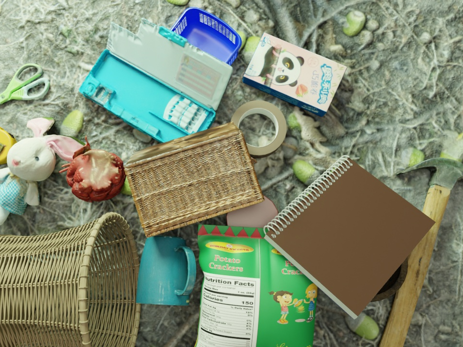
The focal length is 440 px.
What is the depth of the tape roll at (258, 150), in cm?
74.6
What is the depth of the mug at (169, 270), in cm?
68.9
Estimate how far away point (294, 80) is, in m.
0.738
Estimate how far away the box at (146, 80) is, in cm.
74.6
